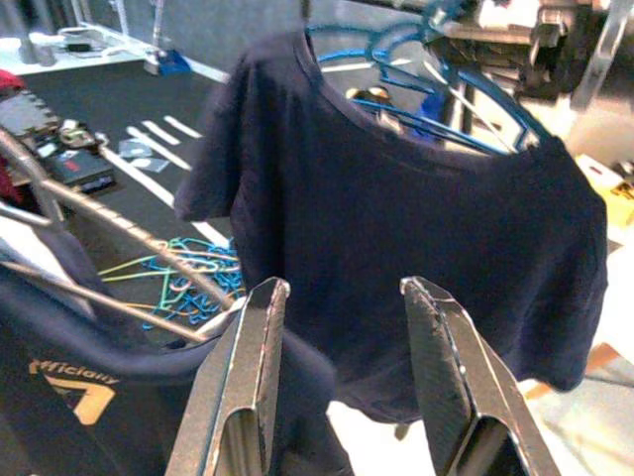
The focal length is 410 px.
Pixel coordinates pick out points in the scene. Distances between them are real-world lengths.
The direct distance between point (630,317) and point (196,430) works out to 37 inches.
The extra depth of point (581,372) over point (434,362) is 12 inches.
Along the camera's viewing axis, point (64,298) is 11 inches out.
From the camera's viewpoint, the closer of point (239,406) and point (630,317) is point (239,406).
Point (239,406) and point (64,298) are 10 inches apart.
